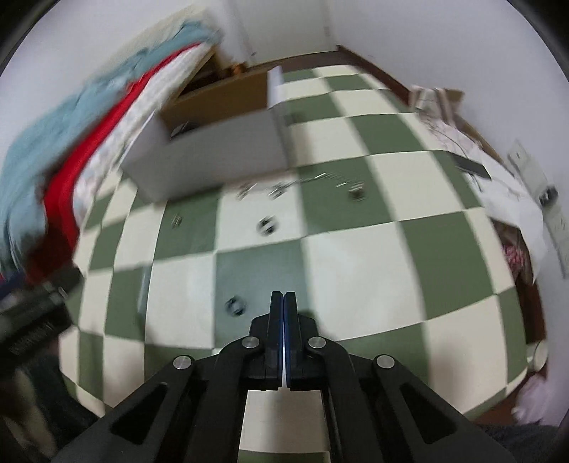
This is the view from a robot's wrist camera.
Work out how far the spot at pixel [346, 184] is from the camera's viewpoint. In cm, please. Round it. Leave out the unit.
19
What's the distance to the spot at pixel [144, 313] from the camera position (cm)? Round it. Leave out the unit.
17
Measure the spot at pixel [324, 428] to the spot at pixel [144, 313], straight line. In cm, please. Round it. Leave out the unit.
18
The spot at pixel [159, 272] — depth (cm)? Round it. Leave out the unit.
19
